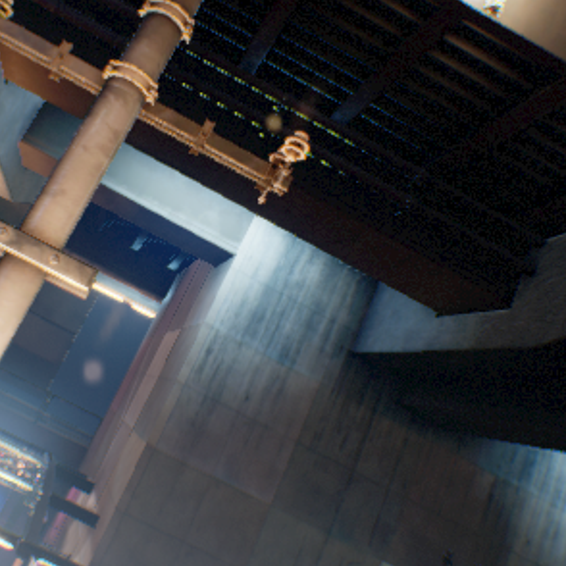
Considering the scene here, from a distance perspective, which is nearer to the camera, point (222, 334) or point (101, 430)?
point (222, 334)

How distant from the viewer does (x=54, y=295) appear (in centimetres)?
4414

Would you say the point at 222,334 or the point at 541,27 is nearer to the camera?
the point at 541,27

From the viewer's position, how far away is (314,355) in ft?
51.0

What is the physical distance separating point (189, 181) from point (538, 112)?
28.4 feet

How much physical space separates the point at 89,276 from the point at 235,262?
41.8 ft

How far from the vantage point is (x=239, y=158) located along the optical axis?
302cm

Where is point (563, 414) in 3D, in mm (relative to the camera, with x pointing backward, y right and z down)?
(-11068, 4443, 2079)

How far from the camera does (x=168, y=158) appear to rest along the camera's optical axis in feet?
36.4

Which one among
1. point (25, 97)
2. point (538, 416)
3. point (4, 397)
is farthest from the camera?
point (4, 397)

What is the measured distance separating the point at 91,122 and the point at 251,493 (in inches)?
520

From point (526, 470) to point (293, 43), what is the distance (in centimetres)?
1281

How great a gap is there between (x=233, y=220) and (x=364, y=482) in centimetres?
700

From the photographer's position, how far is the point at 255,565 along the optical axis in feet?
47.5

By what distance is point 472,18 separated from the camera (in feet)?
24.2

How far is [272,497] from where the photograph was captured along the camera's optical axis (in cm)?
1478

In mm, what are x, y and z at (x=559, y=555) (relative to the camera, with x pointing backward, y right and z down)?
(-17104, 6628, 6630)

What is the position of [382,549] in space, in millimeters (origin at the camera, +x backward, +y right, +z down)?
(-15535, 2154, 6153)

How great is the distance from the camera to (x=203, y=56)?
938cm

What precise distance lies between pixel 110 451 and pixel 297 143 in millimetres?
17287

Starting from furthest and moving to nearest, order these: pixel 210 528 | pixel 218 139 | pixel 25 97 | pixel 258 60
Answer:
pixel 210 528
pixel 25 97
pixel 258 60
pixel 218 139

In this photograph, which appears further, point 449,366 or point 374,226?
point 449,366

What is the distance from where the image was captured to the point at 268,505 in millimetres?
14727
